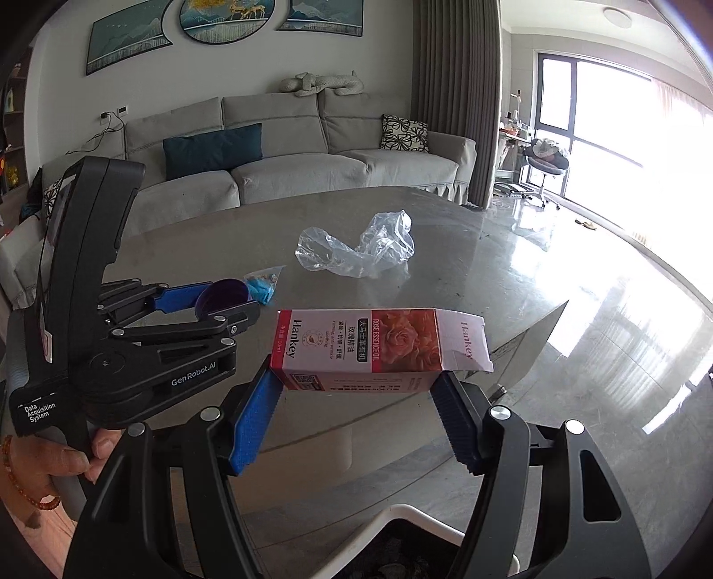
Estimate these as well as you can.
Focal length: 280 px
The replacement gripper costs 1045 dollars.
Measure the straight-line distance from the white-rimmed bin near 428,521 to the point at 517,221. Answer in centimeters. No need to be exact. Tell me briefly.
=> Roughly 229 centimetres in a straight line.
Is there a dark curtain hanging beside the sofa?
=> Yes, there is.
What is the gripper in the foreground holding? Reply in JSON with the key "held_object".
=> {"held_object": "red and white cardboard box"}
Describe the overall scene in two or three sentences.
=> This is a bright living room with a long sofa against the wall, pictures above it and a shiny tiled floor. A table with some clear plastic on it stands in the middle, and large windows let in daylight on the right. Black gripper devices are in the foreground, one of them gripped by a person's hand.
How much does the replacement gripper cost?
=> 1045 dollars
